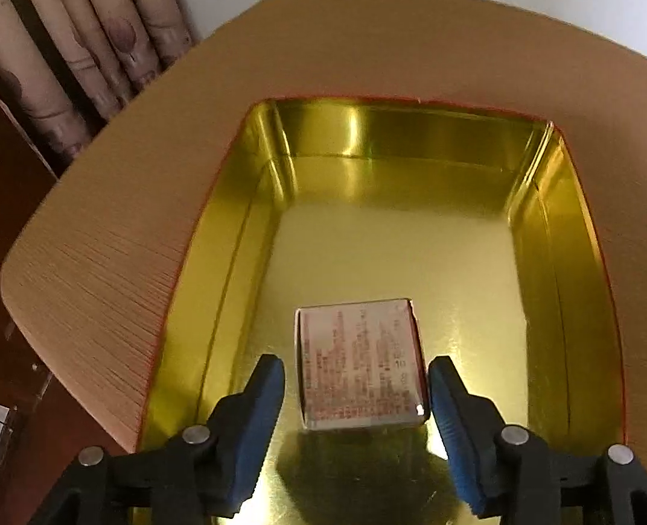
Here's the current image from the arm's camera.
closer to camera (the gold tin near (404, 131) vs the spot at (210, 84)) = The gold tin near (404, 131)
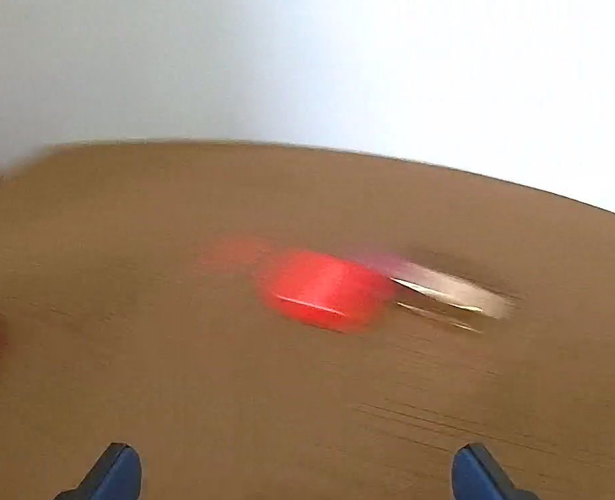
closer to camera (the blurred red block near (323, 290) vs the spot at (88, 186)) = The blurred red block near (323, 290)
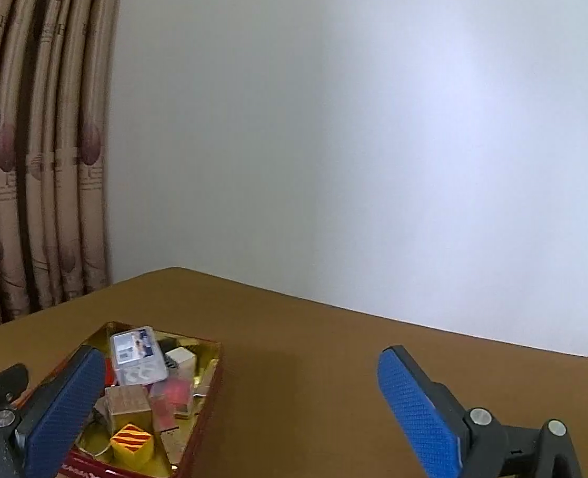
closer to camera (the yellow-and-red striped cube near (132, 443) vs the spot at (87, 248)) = The yellow-and-red striped cube near (132, 443)
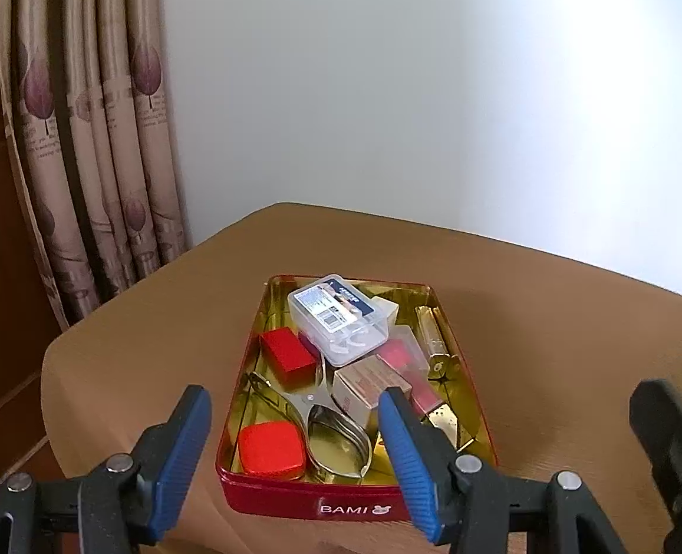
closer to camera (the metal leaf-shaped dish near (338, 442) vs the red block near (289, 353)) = The metal leaf-shaped dish
